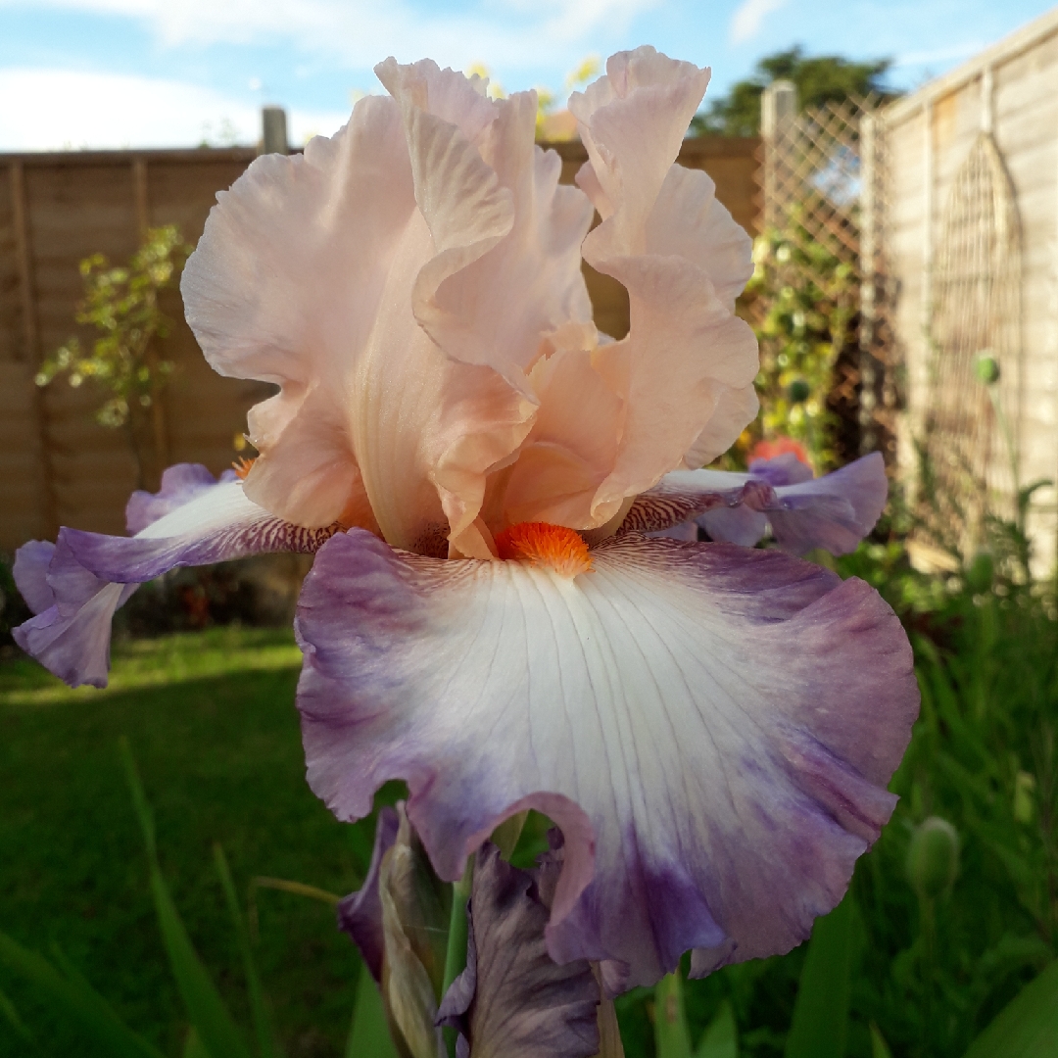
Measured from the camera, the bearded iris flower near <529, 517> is 28.5 cm away.
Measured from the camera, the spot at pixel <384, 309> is 27.1 cm away.
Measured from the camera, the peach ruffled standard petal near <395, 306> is 27.0 cm away.
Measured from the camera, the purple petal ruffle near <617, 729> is 23.5 cm away.
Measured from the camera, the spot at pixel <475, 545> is 27.0 cm away.
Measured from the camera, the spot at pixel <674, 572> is 26.5 cm away.
